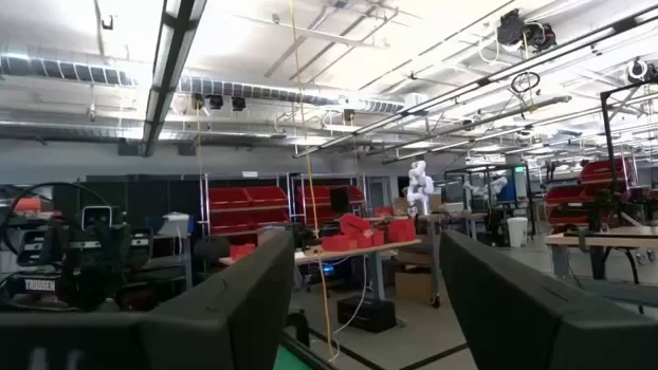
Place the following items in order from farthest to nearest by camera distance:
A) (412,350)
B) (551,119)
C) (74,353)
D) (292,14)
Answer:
(551,119) → (292,14) → (412,350) → (74,353)

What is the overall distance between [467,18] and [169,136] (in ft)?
12.20

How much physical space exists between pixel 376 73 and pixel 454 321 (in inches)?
112.78

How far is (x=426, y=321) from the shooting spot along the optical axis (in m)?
3.02

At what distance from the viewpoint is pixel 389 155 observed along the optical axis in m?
5.43

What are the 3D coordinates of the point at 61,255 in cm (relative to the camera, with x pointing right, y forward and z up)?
(-49.3, 63.2, -13.0)

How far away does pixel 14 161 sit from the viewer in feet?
13.50

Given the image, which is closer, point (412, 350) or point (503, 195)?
point (412, 350)

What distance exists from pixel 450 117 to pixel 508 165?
1136 mm

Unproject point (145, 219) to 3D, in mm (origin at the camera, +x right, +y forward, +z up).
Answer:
(-1925, 3600, -361)

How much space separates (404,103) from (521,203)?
2.31 meters

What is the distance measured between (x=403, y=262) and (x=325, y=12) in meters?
2.71

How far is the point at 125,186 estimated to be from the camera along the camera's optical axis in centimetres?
365.3

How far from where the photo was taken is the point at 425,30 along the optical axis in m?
3.40

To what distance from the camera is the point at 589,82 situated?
4311 mm

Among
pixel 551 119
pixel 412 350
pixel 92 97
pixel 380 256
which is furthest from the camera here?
pixel 551 119

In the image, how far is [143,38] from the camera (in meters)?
3.09

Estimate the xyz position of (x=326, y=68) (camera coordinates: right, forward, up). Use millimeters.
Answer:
(-29, 3946, 1345)

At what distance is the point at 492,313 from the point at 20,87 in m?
4.88

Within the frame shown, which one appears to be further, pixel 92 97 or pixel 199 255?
pixel 92 97

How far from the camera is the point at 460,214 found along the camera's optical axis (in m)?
3.58

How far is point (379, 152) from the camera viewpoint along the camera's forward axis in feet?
17.81

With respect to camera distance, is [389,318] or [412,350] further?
[389,318]
